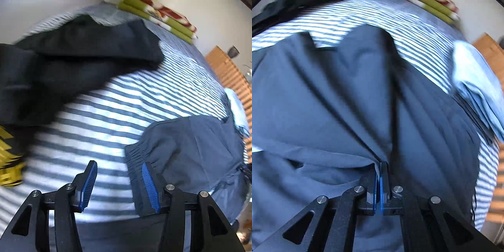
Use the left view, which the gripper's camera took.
### In terms of distance from the camera, does the spot at column 36, row 181 exceed the striped bed at column 111, row 108?
no

### Distance of the spot at column 142, row 55 from the lens? A rough figure will do.
approximately 24 cm

### How far would I have to move to get from the spot at column 137, row 51 to the spot at column 36, row 181 in a straight line? A rough figure will do.
approximately 31 cm

